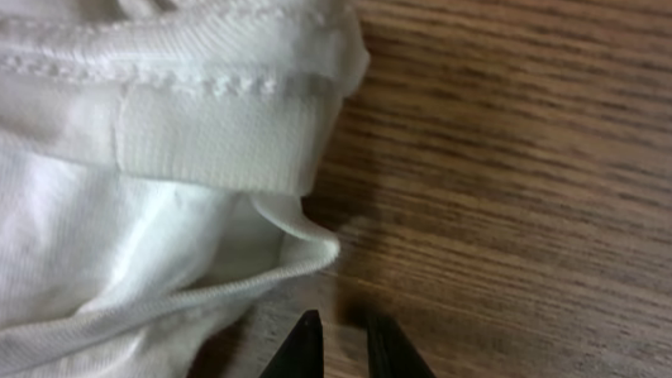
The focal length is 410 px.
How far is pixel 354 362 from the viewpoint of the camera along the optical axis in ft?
0.351

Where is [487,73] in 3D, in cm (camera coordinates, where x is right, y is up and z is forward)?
(3.0, 2.3, 8.0)

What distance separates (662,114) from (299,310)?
9.1 cm

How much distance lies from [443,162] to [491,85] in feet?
0.060

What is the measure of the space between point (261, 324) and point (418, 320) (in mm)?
42

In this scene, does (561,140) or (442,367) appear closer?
(561,140)

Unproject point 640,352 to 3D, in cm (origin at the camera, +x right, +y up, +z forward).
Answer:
(6.7, -3.6, 8.7)

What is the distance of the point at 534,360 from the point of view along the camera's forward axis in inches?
3.71

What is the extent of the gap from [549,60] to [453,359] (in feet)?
0.235

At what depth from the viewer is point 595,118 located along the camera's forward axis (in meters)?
0.077

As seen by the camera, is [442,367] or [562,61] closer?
[562,61]

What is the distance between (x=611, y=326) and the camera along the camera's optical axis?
87mm

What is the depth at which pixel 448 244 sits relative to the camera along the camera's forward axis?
0.301 feet

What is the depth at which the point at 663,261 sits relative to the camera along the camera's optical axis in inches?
3.19

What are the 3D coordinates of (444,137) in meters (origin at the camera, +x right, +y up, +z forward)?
(0.023, 0.011, 0.085)

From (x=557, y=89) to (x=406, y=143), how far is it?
31 mm

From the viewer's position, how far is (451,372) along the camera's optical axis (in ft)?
0.330

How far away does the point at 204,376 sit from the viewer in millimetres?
121

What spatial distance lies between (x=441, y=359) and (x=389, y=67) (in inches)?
2.78

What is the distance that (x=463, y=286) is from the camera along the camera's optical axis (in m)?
0.093
